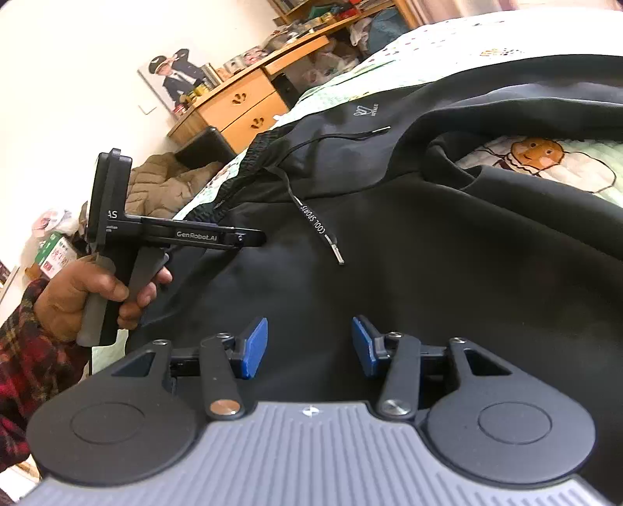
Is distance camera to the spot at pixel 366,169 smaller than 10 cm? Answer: Nope.
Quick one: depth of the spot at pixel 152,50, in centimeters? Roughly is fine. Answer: 132 cm.
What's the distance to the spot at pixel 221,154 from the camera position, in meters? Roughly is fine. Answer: 1.11 m.
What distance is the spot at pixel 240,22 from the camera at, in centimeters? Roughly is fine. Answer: 166 cm.
